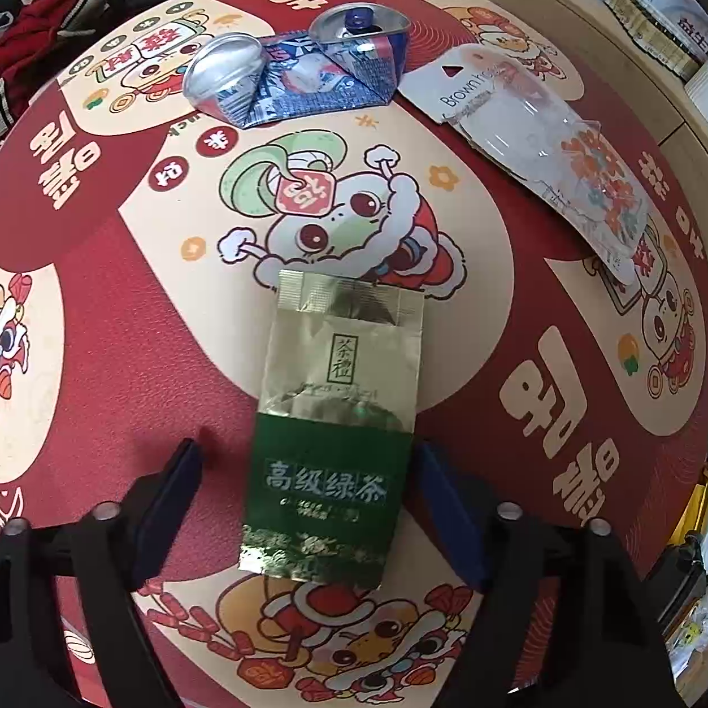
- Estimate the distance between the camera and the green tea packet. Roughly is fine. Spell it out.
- one hundred fourteen millimetres
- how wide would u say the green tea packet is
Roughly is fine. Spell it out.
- fifty-five millimetres
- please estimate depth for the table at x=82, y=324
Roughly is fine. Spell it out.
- one hundred thirty-three millimetres
